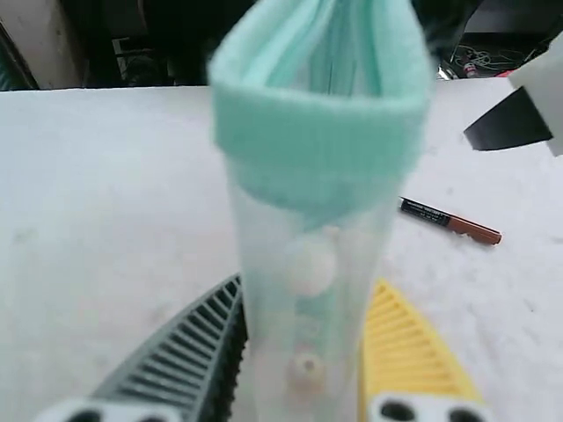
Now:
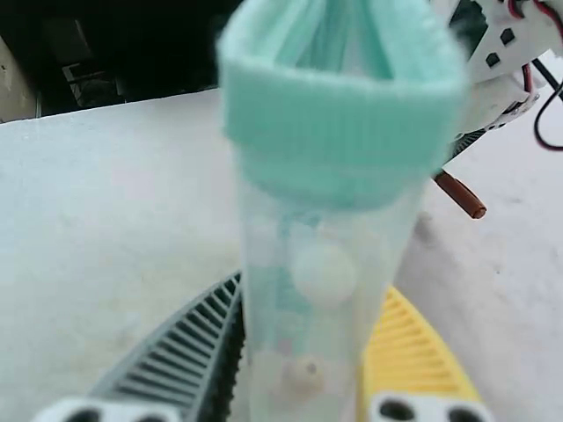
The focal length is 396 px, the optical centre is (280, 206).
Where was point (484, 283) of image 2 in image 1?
[519, 316]
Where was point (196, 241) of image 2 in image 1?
[236, 228]
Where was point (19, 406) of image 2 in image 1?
[52, 359]
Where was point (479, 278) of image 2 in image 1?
[515, 310]
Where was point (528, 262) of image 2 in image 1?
out of view
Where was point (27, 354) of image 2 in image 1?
[65, 311]
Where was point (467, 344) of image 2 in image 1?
[494, 374]
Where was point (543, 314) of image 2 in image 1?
out of view
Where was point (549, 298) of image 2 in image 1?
out of view
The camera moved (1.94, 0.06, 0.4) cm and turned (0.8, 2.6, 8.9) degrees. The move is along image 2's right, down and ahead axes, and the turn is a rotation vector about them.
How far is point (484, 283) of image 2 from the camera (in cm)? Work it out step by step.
Match in image 1: (519, 316)
Lens distortion: small
Without the rotation = (519, 316) rotated by (-0.8, -2.6, -8.9) degrees = (510, 283)
Parallax in x = 510 - 484 = 26 px
Pixels from centre = 510 - 280 = 230 px
Depth = (focal length * move right - pixels from centre * move ahead) / parallax = (396 * 1.94 - 230 * 0.4) / 26 = (768.24 - 92) / 26 = 676.24 / 26 = 26.0 cm
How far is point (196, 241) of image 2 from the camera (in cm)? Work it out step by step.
Match in image 1: (236, 228)
Lens distortion: small
Without the rotation = (236, 228) rotated by (-0.8, -2.6, -8.9) degrees = (222, 242)
Parallax in x = 222 - 196 = 26 px
Pixels from centre = 222 - 280 = -58 px
Depth = (focal length * move right - pixels from centre * move ahead) / parallax = (396 * 1.94 - (-58) * 0.4) / 26 = (768.24 - (-23.2)) / 26 = 791.44 / 26 = 30.4 cm
